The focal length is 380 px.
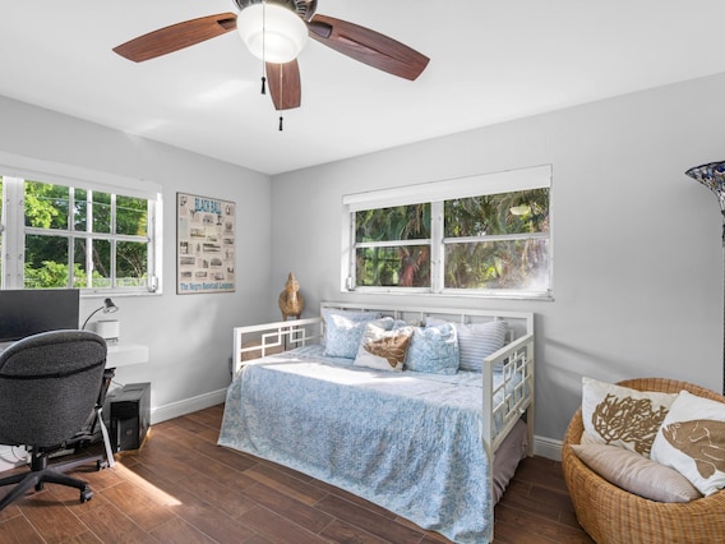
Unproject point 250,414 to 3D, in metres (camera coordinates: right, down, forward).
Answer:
(-0.80, 1.02, 2.71)

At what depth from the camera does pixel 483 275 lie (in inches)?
119

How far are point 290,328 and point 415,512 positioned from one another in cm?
212

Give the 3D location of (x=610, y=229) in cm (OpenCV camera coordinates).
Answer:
(158, -27, 243)

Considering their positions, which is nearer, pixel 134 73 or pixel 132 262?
pixel 134 73

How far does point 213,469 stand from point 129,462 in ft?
1.93

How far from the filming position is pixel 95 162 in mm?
2836

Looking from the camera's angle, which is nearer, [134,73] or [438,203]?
[134,73]

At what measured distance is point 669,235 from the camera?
2.25 m

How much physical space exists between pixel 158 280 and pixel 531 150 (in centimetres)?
312

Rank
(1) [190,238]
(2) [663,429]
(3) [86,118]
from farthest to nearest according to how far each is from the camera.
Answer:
1. (1) [190,238]
2. (3) [86,118]
3. (2) [663,429]

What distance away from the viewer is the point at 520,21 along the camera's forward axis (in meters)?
1.68

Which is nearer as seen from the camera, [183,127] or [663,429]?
[663,429]

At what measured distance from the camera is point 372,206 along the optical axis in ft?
11.6

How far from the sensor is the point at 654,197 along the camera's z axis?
2291 millimetres

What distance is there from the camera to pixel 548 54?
193 cm

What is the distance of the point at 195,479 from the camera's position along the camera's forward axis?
2315mm

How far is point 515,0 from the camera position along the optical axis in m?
1.56

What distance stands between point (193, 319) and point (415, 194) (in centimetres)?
229

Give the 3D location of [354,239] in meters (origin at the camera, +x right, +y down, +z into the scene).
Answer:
(-0.08, -0.32, 3.75)

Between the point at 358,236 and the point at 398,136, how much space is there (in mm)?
1067

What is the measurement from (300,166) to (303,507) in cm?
301

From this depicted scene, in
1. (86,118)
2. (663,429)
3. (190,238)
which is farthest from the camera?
(190,238)
